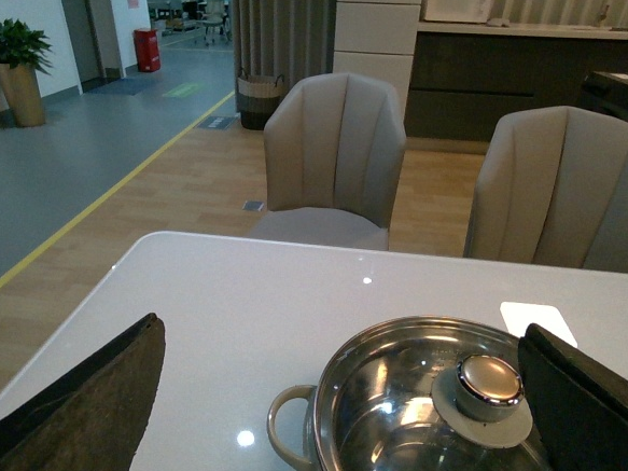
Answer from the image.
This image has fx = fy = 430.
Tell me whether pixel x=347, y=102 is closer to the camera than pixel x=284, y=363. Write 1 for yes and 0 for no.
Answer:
0
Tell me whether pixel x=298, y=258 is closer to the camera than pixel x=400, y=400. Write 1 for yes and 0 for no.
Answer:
0
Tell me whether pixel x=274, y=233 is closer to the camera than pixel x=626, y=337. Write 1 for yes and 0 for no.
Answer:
0
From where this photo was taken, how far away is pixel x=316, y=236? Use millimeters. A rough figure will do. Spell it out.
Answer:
One thousand four hundred thirty-three millimetres
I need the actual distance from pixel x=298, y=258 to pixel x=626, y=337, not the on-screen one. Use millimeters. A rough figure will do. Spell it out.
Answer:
Five hundred twenty-one millimetres
